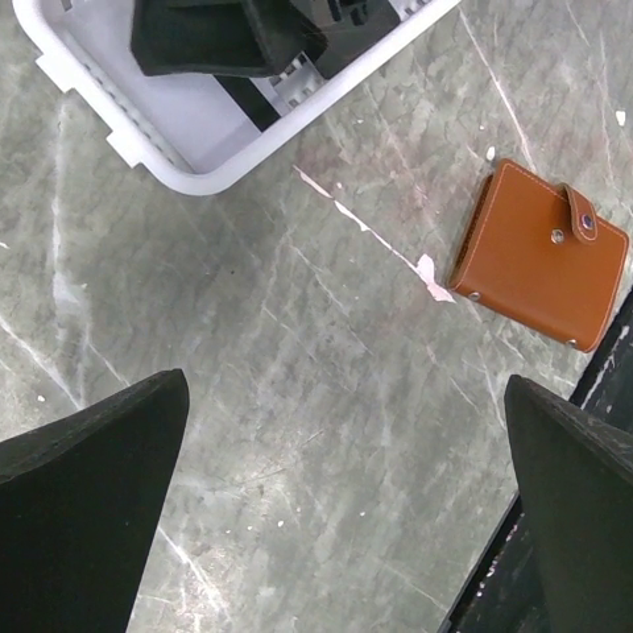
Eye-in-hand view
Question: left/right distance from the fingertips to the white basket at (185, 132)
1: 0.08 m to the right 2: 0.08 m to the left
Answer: 2: 0.08 m to the left

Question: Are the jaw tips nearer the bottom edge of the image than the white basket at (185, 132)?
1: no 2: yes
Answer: 2: yes

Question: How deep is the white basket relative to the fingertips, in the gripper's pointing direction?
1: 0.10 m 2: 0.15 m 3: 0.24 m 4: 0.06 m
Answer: 2: 0.15 m

